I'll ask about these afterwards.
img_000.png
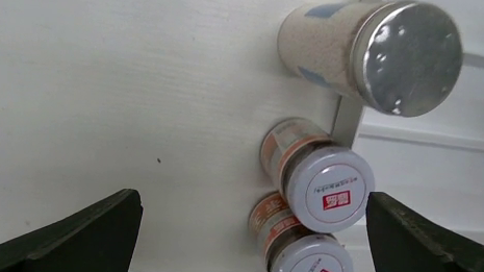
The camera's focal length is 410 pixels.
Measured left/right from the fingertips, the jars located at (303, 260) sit 3cm right.
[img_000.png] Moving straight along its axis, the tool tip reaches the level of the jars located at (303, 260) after 5cm.
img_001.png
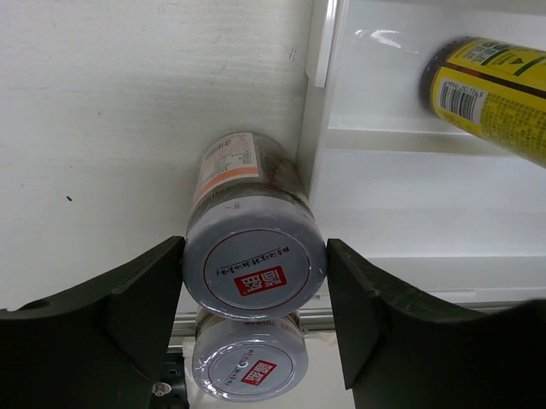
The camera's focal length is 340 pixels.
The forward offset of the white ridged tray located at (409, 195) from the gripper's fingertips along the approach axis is 7cm.
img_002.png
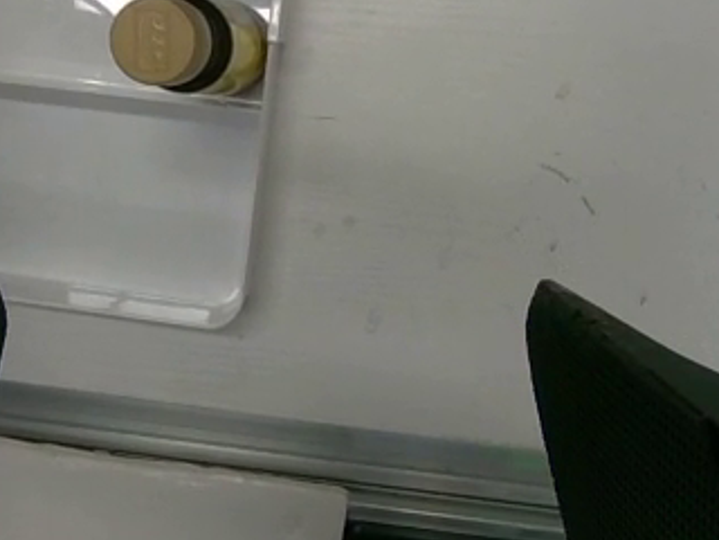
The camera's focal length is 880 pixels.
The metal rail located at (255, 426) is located 33cm from the end effector's fingertips.
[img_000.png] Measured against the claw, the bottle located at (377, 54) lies right.
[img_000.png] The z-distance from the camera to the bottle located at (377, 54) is 20cm.
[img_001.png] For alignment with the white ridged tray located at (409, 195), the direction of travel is right.
